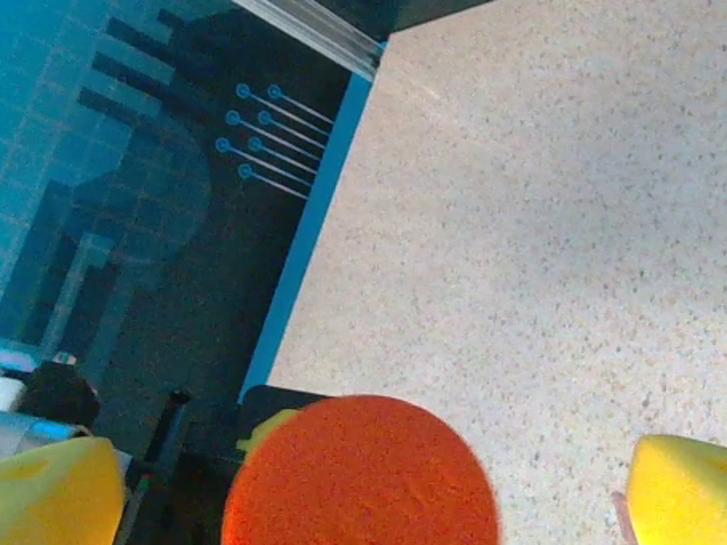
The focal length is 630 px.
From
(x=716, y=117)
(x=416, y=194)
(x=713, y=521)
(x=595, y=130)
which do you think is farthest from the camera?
(x=416, y=194)

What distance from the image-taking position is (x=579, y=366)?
1.403 feet

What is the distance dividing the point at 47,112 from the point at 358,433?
0.669 meters

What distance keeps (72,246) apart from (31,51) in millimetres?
211

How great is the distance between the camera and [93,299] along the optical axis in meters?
0.707

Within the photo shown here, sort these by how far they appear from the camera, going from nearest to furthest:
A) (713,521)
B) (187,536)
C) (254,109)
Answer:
1. (713,521)
2. (187,536)
3. (254,109)

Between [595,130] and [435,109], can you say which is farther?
[435,109]

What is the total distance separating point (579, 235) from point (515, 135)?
0.430 feet

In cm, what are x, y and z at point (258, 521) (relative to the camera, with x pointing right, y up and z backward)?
(-1.8, -4.3, -11.0)

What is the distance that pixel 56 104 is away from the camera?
663 millimetres

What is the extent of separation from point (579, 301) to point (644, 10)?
236mm

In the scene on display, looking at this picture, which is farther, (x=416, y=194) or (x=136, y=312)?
(x=136, y=312)

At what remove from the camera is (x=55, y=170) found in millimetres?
670

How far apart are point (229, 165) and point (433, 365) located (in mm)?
391

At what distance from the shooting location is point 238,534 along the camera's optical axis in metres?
0.109

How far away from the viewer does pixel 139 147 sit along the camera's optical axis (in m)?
0.715

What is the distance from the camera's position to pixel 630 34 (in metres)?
0.478

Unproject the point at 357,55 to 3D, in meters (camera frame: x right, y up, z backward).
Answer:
(-0.008, 0.291, -0.820)

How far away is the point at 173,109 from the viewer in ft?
2.398

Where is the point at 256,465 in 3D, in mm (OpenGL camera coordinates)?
(-19, -35, -116)

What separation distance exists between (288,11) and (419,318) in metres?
0.438

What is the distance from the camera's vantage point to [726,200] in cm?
37.9

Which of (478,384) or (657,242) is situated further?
(478,384)
